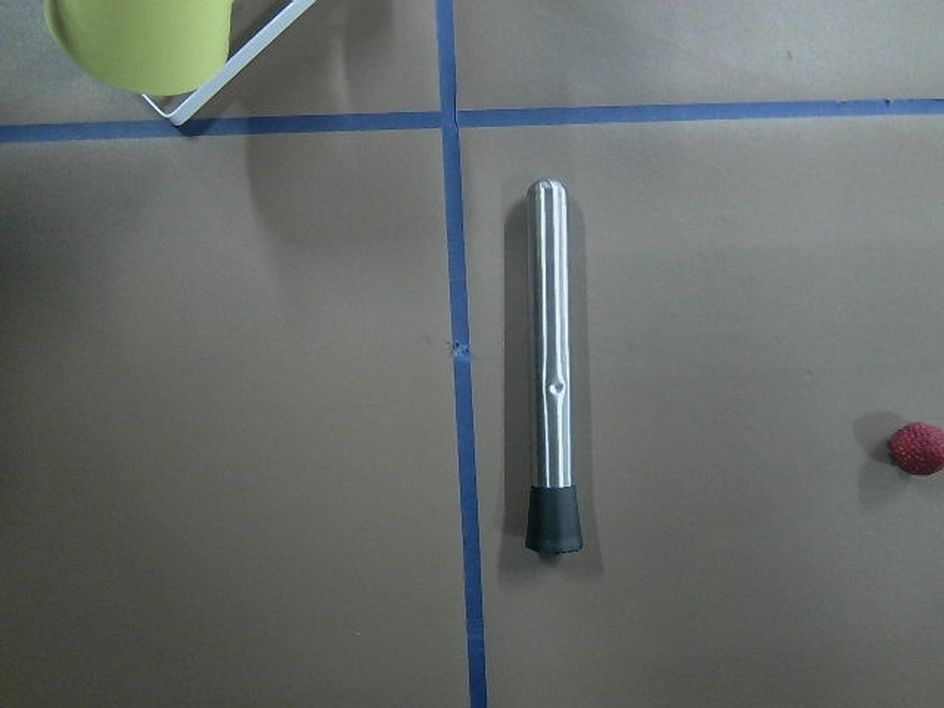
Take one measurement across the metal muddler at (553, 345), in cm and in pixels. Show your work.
Physical size ≈ 20.5 cm
Edge pixels: (553, 180), (553, 552)
Size in pixels = 552 - 180 = 372 px
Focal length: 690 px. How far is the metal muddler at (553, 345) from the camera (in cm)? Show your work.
Distance from the camera = focal length × physical size / size in pixels = 690 × 20.5 / 372 = 38.0 cm
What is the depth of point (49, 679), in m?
0.379
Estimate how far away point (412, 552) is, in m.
0.393
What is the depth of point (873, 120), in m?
0.413
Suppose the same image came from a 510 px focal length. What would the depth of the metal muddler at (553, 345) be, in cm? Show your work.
Distance from the camera = focal length × physical size / size in pixels = 510 × 20.5 / 372 = 28.1 cm
